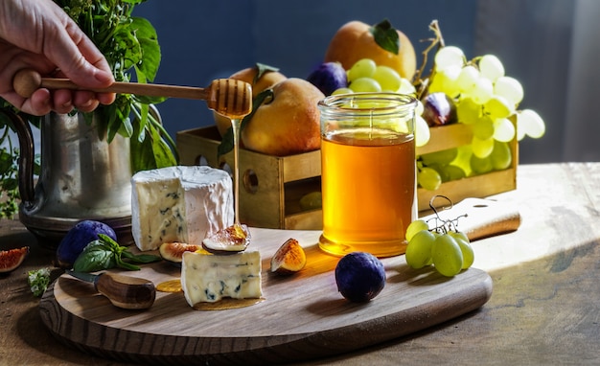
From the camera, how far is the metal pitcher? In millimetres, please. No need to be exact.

1030

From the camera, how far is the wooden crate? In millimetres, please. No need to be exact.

1100

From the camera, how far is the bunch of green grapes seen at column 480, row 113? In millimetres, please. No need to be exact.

1177

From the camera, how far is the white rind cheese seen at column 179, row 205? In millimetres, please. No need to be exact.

998

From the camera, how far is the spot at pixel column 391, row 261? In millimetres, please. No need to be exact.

977

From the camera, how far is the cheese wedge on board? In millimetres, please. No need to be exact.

899

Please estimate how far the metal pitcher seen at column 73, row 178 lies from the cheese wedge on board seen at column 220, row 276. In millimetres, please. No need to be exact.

192

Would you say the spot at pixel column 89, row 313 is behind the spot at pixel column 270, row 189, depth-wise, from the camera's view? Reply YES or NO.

NO

